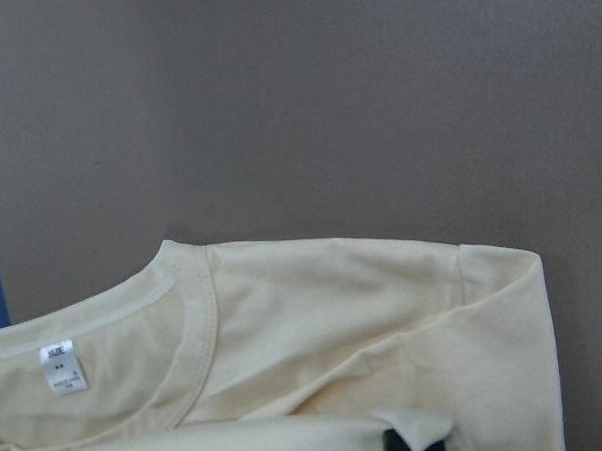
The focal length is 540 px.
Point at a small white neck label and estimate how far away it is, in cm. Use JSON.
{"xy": [65, 377], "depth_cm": 26.5}
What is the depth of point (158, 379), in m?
0.255
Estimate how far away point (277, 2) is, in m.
0.245
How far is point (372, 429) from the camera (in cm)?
20.4
